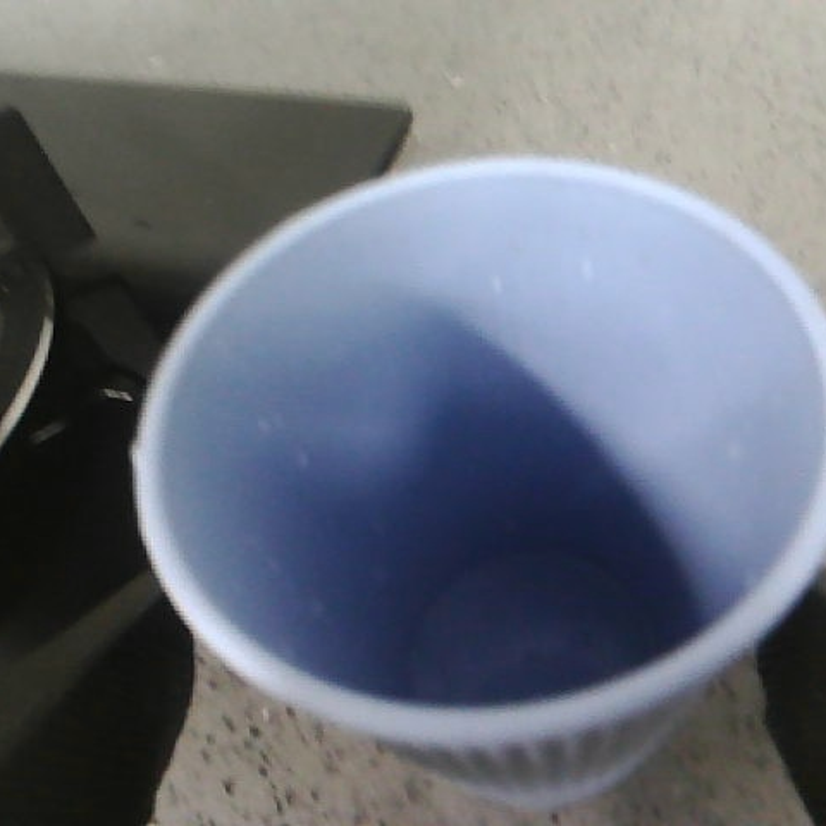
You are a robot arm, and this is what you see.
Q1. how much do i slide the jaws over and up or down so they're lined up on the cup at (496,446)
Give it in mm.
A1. right: 2 / up: 4

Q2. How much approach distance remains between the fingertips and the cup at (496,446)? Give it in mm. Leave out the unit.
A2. 52

